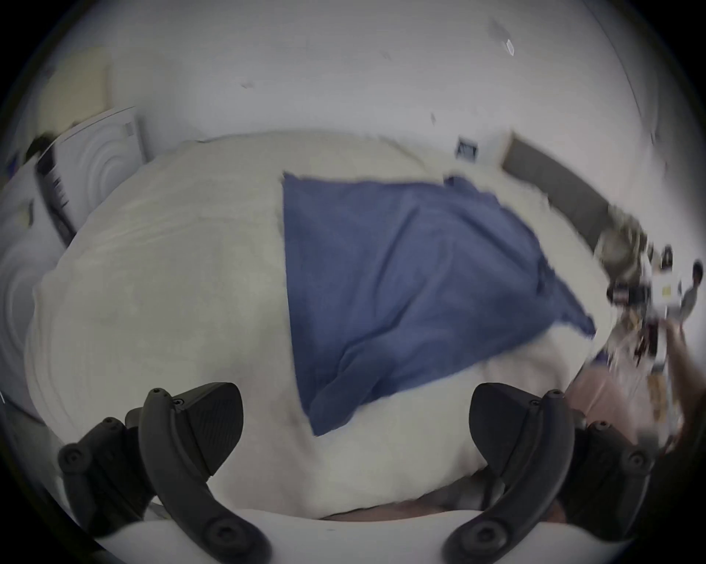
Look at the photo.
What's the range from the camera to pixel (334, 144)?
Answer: about 25.9 in
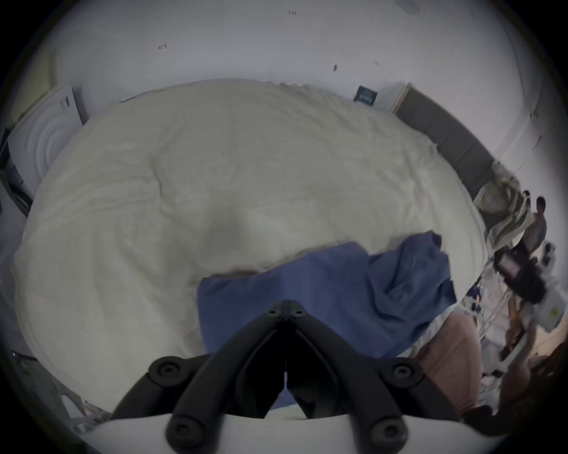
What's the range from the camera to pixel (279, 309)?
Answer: about 3.6 in
